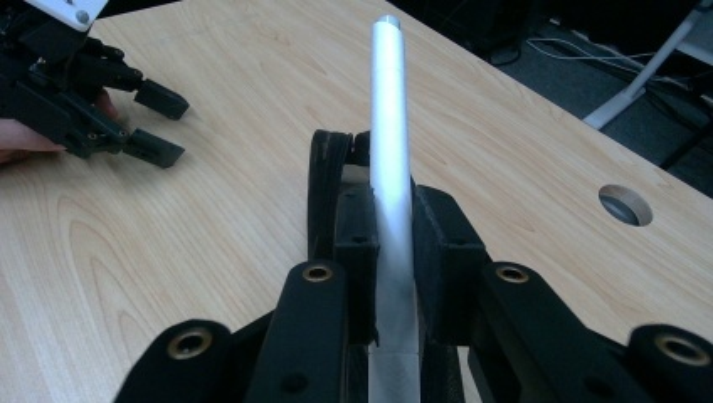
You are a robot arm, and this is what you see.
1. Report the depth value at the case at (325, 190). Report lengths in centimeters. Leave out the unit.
22
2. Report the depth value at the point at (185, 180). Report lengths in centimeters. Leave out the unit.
30
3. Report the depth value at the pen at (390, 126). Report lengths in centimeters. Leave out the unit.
12
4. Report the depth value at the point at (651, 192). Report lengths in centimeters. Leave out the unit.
36
